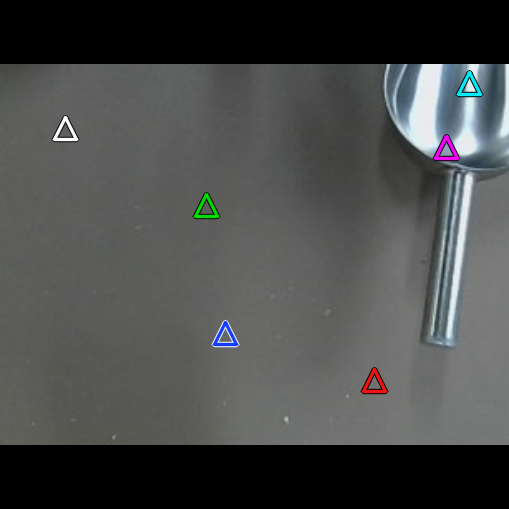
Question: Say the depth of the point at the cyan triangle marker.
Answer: 15.7 inches

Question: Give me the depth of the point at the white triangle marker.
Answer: 17.0 inches

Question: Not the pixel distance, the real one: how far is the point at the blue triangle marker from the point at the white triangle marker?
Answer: 6.1 inches

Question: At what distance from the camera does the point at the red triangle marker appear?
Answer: 16.1 inches

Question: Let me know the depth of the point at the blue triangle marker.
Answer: 16.4 inches

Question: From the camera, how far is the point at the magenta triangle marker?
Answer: 15.4 inches

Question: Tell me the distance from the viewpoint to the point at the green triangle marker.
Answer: 16.7 inches

